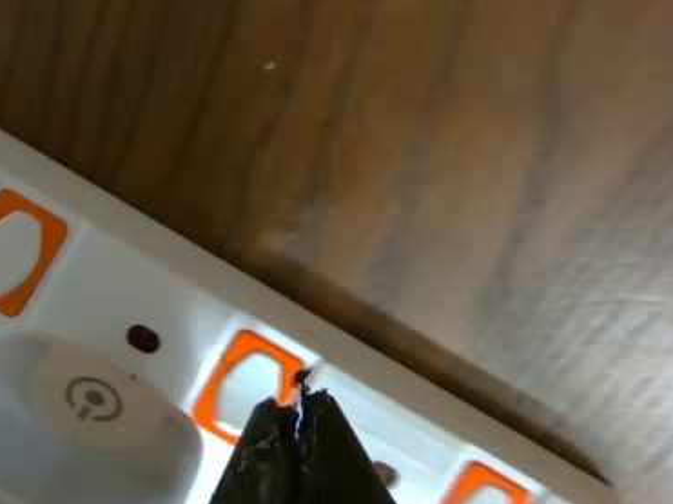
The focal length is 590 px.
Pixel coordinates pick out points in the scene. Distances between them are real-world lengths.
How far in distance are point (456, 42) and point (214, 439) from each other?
0.298 ft

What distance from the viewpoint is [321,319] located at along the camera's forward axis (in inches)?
5.07

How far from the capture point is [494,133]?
12.0cm

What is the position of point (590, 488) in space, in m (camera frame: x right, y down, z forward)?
(0.055, 0.052, 0.137)

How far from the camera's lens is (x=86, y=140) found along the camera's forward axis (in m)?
0.12

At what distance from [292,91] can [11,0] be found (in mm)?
61

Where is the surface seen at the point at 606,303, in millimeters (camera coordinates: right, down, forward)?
(56, 11, 130)

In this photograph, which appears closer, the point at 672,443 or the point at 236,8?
the point at 236,8

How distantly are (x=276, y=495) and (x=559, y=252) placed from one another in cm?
8.4

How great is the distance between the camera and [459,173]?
123 mm

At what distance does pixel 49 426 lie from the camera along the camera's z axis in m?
0.09

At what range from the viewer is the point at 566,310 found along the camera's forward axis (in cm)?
13.1

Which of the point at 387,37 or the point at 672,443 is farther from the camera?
the point at 672,443

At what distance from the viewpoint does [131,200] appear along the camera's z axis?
12.6cm

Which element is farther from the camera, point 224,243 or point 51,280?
point 224,243

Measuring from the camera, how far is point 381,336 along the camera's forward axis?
135 millimetres

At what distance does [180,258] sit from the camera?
115mm

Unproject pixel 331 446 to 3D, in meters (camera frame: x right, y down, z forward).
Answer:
(-0.001, 0.025, 0.077)

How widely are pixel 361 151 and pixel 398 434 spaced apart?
0.06m

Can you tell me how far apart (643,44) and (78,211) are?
10.9 cm

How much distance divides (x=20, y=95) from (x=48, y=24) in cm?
1.7
